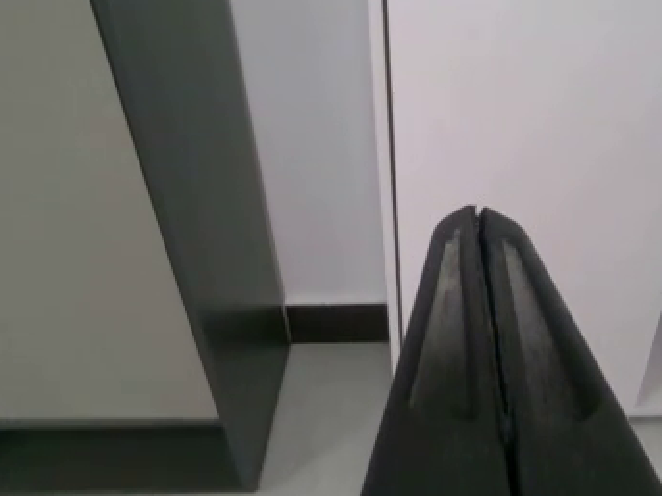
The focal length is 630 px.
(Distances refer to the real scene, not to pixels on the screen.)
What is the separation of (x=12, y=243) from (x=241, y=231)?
221 millimetres

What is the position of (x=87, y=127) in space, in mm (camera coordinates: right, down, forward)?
(-169, -84, 488)

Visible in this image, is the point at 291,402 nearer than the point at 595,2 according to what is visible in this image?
No

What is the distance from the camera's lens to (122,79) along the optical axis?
0.464 metres

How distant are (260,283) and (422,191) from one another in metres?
0.343

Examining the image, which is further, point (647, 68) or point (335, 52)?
point (335, 52)

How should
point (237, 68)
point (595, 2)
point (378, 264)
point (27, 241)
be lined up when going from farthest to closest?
point (378, 264) → point (237, 68) → point (27, 241) → point (595, 2)

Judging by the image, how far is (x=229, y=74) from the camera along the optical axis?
0.676 metres

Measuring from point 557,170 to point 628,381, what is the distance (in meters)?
0.257

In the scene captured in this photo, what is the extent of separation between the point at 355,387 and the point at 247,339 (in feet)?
0.653

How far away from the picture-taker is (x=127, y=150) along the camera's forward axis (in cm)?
49.6

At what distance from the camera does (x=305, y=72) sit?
716mm

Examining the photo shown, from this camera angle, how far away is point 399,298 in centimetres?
55.4

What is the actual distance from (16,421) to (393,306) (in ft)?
1.365

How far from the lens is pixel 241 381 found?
717mm

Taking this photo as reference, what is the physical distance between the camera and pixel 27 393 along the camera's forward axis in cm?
67.6

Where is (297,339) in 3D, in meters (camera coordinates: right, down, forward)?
(-0.046, 0.130, 0.933)

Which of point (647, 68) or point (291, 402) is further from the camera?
point (291, 402)

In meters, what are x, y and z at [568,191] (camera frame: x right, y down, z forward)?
(0.181, -0.044, 0.478)

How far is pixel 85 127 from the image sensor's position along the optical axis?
488 millimetres

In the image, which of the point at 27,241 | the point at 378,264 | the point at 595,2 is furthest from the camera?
the point at 378,264

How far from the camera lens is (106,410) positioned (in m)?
0.681

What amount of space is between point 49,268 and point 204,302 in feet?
0.416
